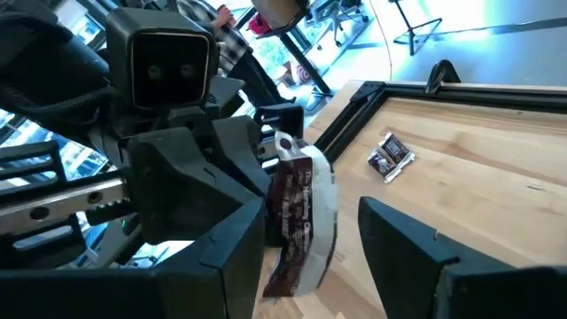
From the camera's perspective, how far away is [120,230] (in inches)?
40.44

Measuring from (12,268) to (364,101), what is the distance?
0.613m

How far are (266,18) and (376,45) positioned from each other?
121.8 cm

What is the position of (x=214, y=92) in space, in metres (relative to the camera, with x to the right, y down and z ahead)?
(-0.270, -0.241, 1.034)

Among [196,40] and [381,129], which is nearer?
[196,40]

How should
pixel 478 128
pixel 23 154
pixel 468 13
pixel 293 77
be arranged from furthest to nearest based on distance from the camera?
pixel 293 77
pixel 468 13
pixel 478 128
pixel 23 154

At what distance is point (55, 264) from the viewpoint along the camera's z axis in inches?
5.21

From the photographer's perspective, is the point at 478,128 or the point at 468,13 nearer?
the point at 478,128

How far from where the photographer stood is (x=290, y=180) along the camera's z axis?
0.111m

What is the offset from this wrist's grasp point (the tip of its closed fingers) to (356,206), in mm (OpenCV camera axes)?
(100, 60, 366)

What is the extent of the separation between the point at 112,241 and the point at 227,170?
3.573 feet

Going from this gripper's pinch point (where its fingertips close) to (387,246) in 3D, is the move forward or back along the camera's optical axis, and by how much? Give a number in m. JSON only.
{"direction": "back", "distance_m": 0.028}

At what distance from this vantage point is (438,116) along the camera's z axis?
0.482m

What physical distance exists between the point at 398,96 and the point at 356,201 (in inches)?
9.90

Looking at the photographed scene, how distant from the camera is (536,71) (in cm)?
147.3

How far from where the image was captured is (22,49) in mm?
162

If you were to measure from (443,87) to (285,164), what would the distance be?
1.599 feet

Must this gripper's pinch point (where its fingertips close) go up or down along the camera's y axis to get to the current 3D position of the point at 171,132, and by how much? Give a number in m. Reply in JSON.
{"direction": "up", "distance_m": 0.032}

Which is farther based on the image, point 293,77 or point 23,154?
point 293,77

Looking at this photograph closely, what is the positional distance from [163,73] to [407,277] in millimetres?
154

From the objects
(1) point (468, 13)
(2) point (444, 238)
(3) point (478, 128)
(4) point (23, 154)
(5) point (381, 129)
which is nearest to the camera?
(2) point (444, 238)

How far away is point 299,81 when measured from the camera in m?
3.428

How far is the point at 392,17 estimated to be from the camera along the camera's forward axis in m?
3.081

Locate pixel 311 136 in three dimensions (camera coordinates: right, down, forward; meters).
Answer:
(0.054, -0.055, 0.706)

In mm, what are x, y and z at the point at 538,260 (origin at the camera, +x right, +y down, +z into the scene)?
(244, 99, 279)

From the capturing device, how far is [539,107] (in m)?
0.375

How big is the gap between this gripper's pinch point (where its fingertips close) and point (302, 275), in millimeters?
28
